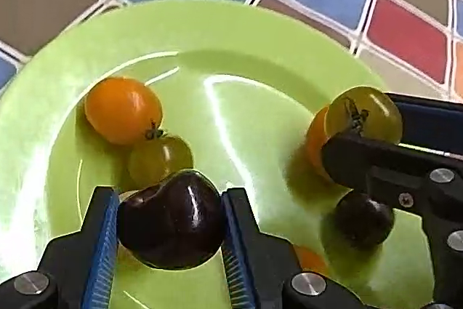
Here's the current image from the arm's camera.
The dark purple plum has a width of 1 inch.
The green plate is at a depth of 8 inches.
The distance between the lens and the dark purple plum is 4 inches.
